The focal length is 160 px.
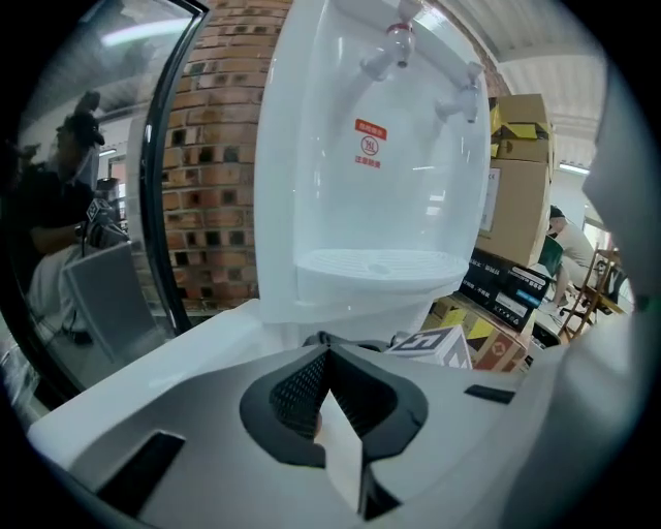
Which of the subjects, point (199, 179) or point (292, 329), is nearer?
point (292, 329)

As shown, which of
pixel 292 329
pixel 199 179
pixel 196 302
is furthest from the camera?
pixel 196 302

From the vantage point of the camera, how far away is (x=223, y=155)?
12.72 inches

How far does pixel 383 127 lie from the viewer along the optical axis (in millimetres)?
126

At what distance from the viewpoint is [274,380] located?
58 millimetres

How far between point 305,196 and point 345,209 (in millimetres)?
41

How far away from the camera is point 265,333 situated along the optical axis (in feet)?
0.488

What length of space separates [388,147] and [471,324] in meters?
0.482

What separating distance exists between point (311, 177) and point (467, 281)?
0.511m

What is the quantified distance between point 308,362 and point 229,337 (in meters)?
0.092

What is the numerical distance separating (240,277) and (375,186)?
18.87 inches

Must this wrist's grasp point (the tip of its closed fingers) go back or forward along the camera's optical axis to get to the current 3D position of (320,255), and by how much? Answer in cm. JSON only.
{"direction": "forward", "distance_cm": 2.7}

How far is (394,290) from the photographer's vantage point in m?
0.120

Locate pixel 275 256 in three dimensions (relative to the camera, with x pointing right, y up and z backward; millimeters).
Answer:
(-42, 3, -113)

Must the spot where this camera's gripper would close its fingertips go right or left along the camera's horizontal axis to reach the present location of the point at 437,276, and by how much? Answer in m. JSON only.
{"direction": "right", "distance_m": 0.094}

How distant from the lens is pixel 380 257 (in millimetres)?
152

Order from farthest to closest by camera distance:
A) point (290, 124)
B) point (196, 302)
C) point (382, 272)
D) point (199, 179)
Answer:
point (196, 302)
point (199, 179)
point (382, 272)
point (290, 124)

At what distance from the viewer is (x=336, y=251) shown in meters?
0.149

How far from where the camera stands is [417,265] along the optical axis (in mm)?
148

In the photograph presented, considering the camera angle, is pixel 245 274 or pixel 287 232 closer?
pixel 287 232

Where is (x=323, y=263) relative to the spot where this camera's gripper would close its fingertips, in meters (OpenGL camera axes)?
(-0.014, 0.051, -0.013)

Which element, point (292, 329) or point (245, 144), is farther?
point (245, 144)

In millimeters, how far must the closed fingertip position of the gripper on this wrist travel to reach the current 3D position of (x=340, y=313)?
38

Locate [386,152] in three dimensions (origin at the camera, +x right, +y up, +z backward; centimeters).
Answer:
(5.8, 11.4, -13.8)

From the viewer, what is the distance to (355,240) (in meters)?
0.158

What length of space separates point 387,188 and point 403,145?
2.22 inches

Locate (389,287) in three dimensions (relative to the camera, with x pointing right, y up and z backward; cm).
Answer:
(4.7, -2.1, -11.8)
